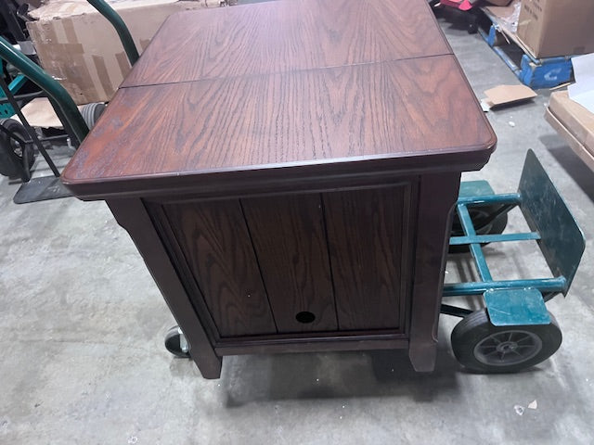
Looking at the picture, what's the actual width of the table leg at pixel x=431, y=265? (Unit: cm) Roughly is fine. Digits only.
6

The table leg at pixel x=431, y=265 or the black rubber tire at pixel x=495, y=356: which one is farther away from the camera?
black rubber tire

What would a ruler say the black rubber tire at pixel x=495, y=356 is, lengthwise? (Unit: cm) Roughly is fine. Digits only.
27

